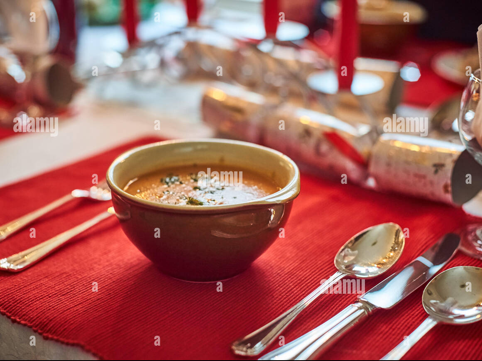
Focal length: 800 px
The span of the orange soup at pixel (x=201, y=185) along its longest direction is 11.2 centimeters.
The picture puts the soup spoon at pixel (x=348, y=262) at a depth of 57.3 centimeters.
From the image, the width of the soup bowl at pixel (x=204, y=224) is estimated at 11.6 centimeters.
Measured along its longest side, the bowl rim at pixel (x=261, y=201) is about 12.6 centimeters.
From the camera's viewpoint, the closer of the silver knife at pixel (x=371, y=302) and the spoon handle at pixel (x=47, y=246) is the silver knife.
